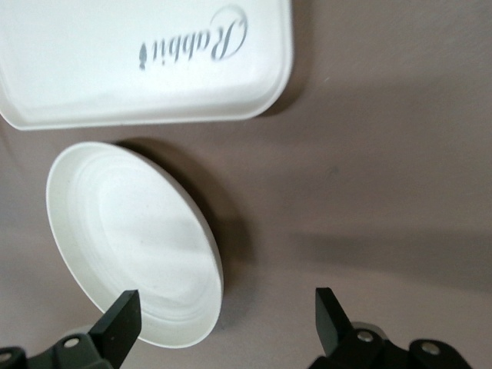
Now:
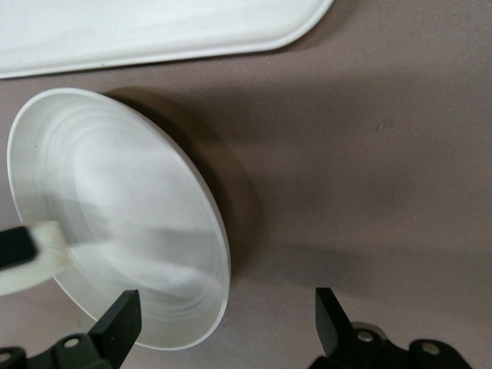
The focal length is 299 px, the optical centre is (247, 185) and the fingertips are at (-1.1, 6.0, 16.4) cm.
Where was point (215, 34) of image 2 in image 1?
[204, 104]
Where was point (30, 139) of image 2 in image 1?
[64, 177]
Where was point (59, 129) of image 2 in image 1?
[87, 168]
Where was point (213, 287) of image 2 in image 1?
[211, 293]
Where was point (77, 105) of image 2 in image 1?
[101, 152]
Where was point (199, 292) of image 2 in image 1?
[201, 298]
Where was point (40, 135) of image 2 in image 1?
[72, 173]
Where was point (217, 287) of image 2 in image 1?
[214, 293]
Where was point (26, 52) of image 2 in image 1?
[63, 110]
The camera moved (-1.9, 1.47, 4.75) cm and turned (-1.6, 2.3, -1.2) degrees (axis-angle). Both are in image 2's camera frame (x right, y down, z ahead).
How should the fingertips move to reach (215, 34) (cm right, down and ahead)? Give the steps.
Match in image 1: (204, 104)
Lens distortion: small
With the camera's turn undone = (204, 104) rotated by (1.6, -2.3, 1.2) degrees = (193, 93)
Disparity in y = 93 − 34 = 59 px
Pixels from centre = 93 − 185 = -92 px
Depth = (focal length × move down − pixels from centre × move ahead) ÷ disparity = (299 × 1.47 − (-92) × 4.75) ÷ 59 = (439.53 − (-437)) ÷ 59 = 876.53 ÷ 59 = 14.9 cm
Right of the camera = (x − centre x) × depth ÷ focal length = (215 − 247) × 14.9 ÷ 299 = -1.6 cm
Down from the camera = (y − centre y) × depth ÷ focal length = (34 − 185) × 14.9 ÷ 299 = -7.5 cm
Offset = (right, down, depth) − fingertips = (-1.6, -7.5, 14.9) − (-1.1, 6.0, 16.4) = (-0.5, -13.5, -1.5) cm
Between the fingers? no
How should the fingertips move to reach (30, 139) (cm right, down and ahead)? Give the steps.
Match in image 1: (64, 177)
Lens distortion: small
With the camera's turn undone = (64, 177) rotated by (1.6, -2.3, 1.2) degrees = (47, 164)
Disparity in y = 164 − 139 = 25 px
Pixels from centre = 164 − 185 = -21 px
Depth = (focal length × move down − pixels from centre × move ahead) ÷ disparity = (299 × 1.47 − (-21) × 4.75) ÷ 25 = (439.53 − (-99.75)) ÷ 25 = 539.28 ÷ 25 = 21.6 cm
Right of the camera ≈ -16.0 cm
Down from the camera ≈ -3.4 cm
Offset = (right, down, depth) − fingertips = (-16.0, -3.4, 21.6) − (-1.1, 6.0, 16.4) = (-14.9, -9.4, 5.2) cm
Between the fingers? no
